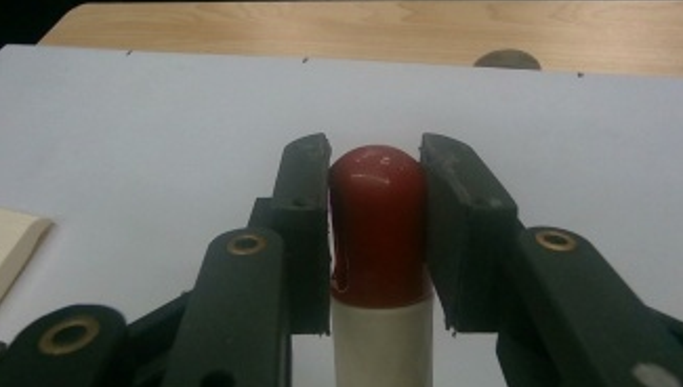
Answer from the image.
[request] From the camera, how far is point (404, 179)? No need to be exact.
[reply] 91 mm
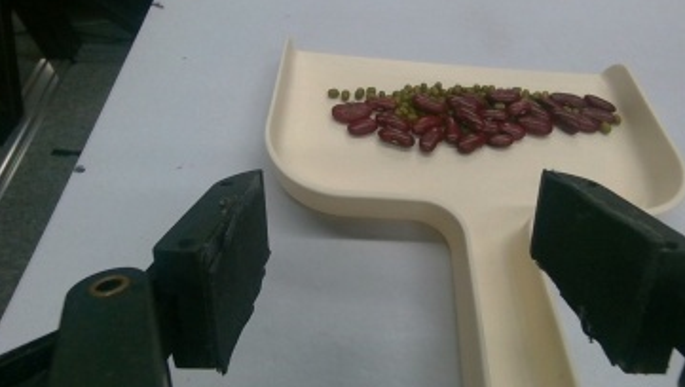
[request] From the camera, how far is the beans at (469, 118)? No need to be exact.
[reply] 189 mm
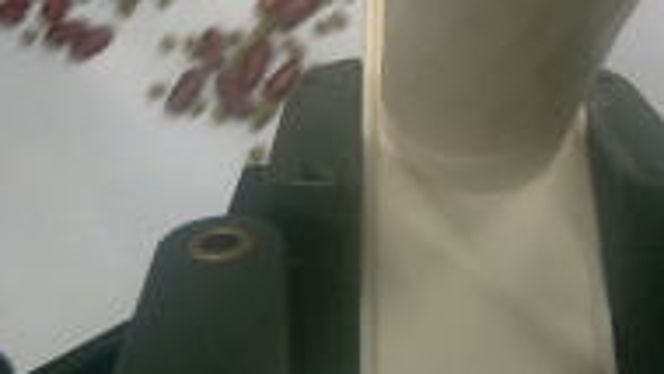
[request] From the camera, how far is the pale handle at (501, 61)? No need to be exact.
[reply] 73 mm
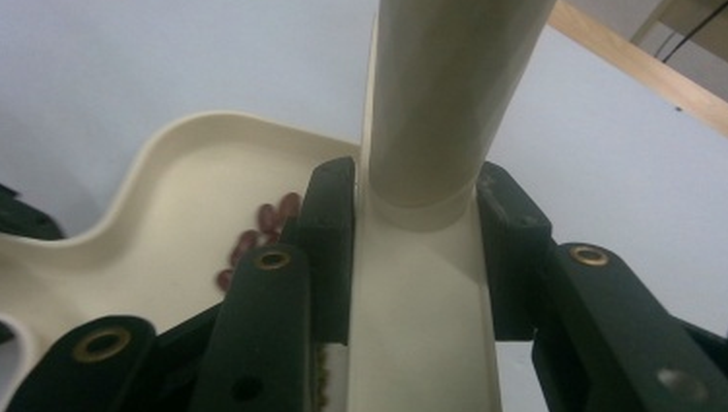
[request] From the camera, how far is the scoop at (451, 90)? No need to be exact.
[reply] 65 mm
